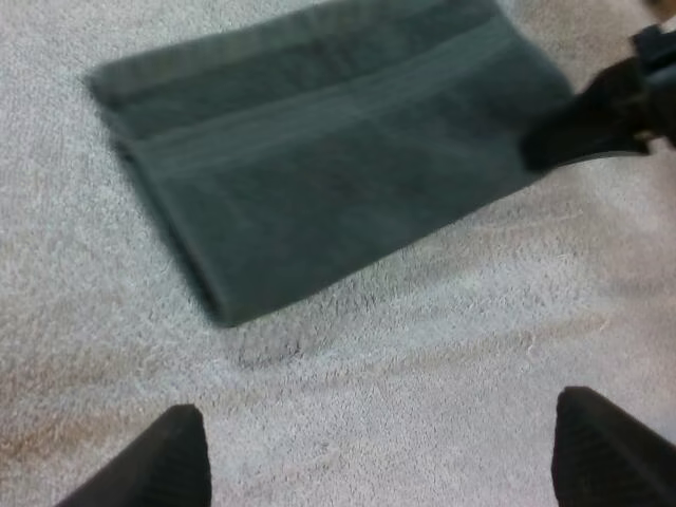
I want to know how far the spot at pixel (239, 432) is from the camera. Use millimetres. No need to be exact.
359 mm

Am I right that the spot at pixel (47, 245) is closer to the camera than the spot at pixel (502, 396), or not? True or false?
true

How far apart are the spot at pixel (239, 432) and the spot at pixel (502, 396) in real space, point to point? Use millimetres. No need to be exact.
186 mm

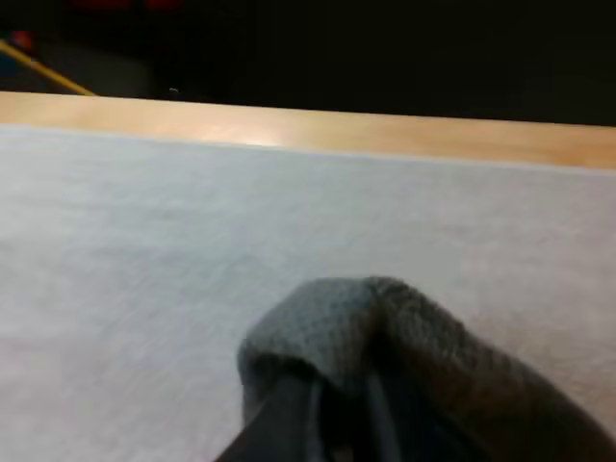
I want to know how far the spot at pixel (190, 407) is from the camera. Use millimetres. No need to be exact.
446 mm

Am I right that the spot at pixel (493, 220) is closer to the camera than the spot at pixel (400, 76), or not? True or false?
true

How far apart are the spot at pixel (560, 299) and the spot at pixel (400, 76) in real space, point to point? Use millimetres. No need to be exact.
270 mm

